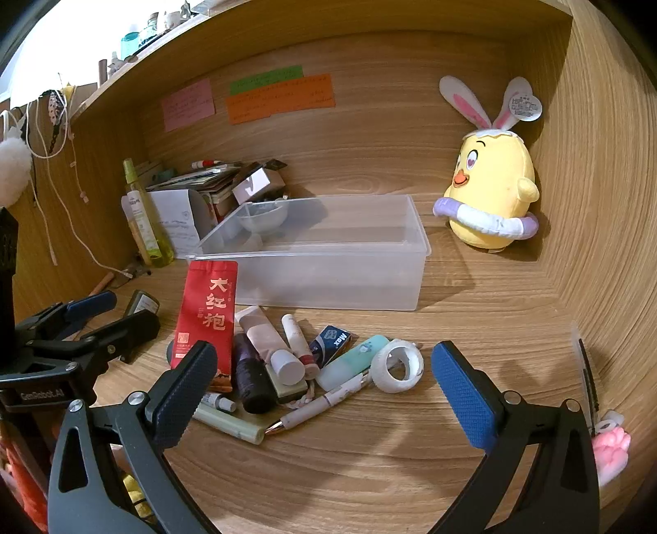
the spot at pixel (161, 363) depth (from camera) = 22.9 cm
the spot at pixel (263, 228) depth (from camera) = 40.4 cm
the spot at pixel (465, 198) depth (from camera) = 28.6 cm
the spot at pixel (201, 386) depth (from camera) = 8.7 cm
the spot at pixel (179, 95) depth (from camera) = 38.3 cm
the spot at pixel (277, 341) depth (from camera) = 22.1 cm
